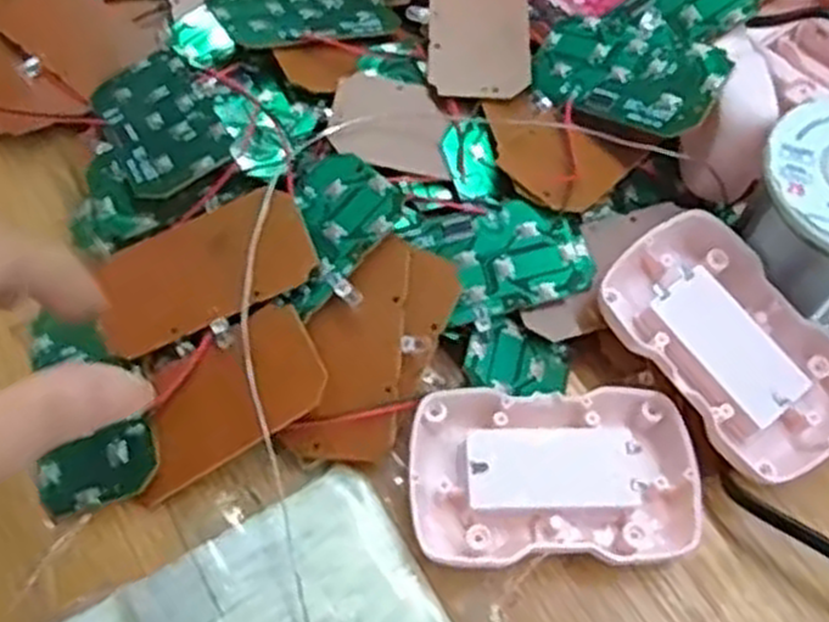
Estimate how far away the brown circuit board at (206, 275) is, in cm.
29.9
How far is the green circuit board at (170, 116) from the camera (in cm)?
32.6
